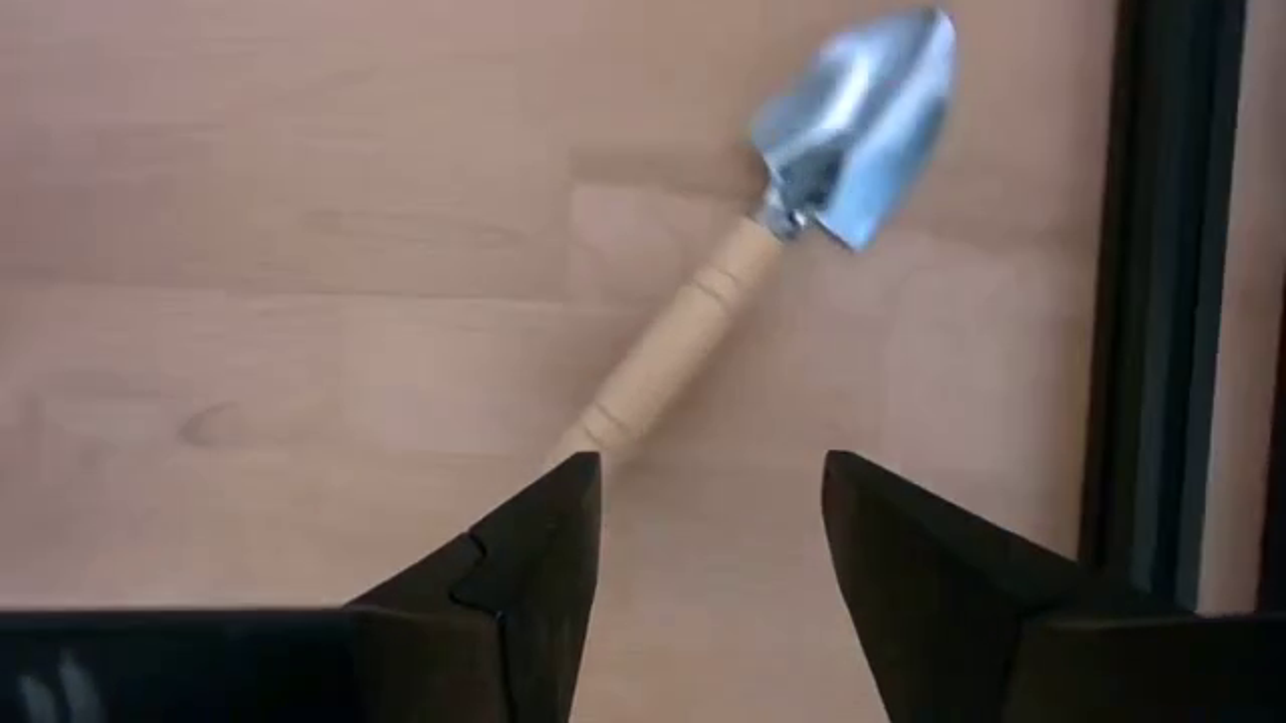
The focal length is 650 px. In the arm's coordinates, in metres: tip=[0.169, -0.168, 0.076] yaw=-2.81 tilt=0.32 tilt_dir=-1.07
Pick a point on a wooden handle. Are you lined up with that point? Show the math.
Wooden handle: at (674, 362)
Where the gripper would land: (698, 415)
Gap right in the image ≈ -0.007 m
Gap up in the image ≈ 0.016 m
Image right, in the arm's axes = (cos(yaw), sin(yaw)) = (cos(-2.81), sin(-2.81)) = (-0.946, -0.326)
Image up, in the arm's axes = (-sin(yaw), cos(yaw)) = (0.326, -0.946)
Move = gap right × image right + gap up × image up = -0.007 × (-0.946, -0.326) + 0.016 × (0.326, -0.946) = (0.012, -0.013) m
Goal = tip + move = (0.169, -0.168) + (0.012, -0.013) = (0.181, -0.181) m
Distance to move = √(0.012² + (-0.013)²) = 0.018 m
Lined up (within 0.02 m)? 0.018 < 0.02, so yes
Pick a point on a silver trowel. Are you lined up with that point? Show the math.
Silver trowel: at (854, 123)
Where the gripper would land: (698, 415)
Gap right in the image ≈ 0.044 m
Gap up in the image ≈ 0.084 m
Image right, in the arm's axes = (cos(yaw), sin(yaw)) = (cos(-2.81), sin(-2.81)) = (-0.946, -0.326)
Image up, in the arm's axes = (-sin(yaw), cos(yaw)) = (0.326, -0.946)
Move = gap right × image right + gap up × image up = 0.044 × (-0.946, -0.326) + 0.084 × (0.326, -0.946) = (-0.014, -0.094) m
Goal = tip + move = (0.169, -0.168) + (-0.014, -0.094) = (0.155, -0.262) m
Distance to move = √((-0.014)² + (-0.094)²) = 0.095 m
Lined up (within 0.02 m)? 0.095 ≥ 0.02, so no
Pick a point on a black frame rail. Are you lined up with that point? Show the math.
Black frame rail: at (1156, 302)
Where the gripper would land: (698, 415)
Gap right in the image ≈ 0.128 m
Gap up in the image ≈ 0.033 m
Image right, in the arm's axes = (cos(yaw), sin(yaw)) = (cos(-2.81), sin(-2.81)) = (-0.946, -0.326)
Image up, in the arm's axes = (-sin(yaw), cos(yaw)) = (0.326, -0.946)
Move = gap right × image right + gap up × image up = 0.128 × (-0.946, -0.326) + 0.033 × (0.326, -0.946) = (-0.110, -0.073) m
Goal = tip + move = (0.169, -0.168) + (-0.110, -0.073) = (0.059, -0.241) m
Distance to move = √((-0.110)² + (-0.073)²) = 0.132 m
Lined up (within 0.02 m)? 0.132 ≥ 0.02, so no
